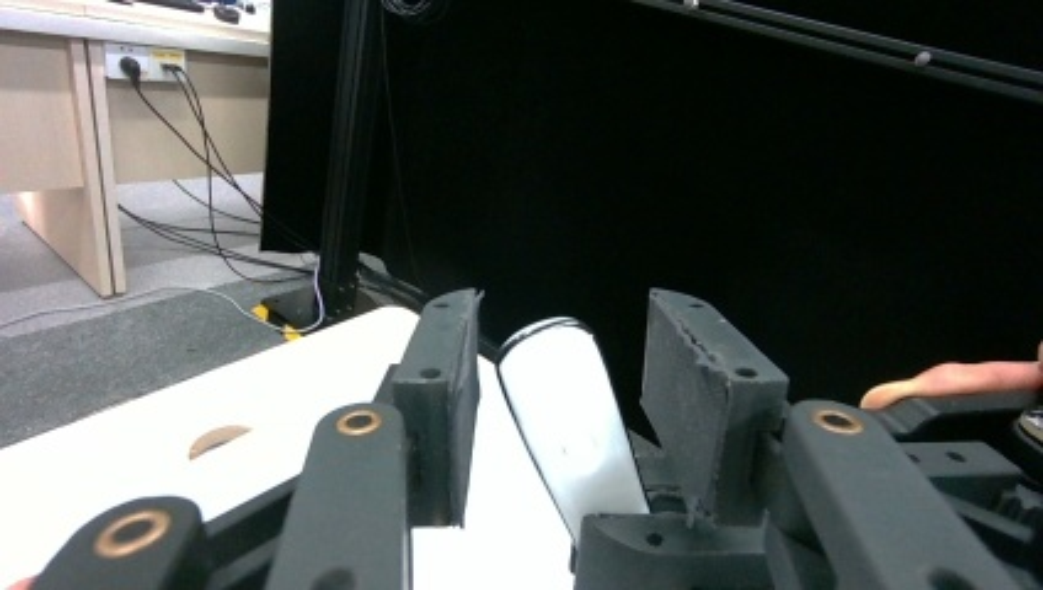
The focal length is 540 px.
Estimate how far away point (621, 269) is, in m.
1.176
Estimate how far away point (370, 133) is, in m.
1.385
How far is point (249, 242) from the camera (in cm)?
192.1
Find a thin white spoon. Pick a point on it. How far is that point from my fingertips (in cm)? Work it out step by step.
Where the fingertips would meet: pixel (565, 331), depth ~ 11.4 cm
Thin white spoon: pixel (567, 411), depth ~ 8.9 cm
Forward = object depth - fingertip depth = 8.9 - 11.4 = -2.5 cm
Right of the fingertips ~ -0.2 cm
Down from the fingertips ~ 1.2 cm
Total distance = sqrt(forward**2 + right**2 + down**2) = sqrt((-2.5)**2 + (-0.2)**2 + 1.2**2) = 2.8 cm
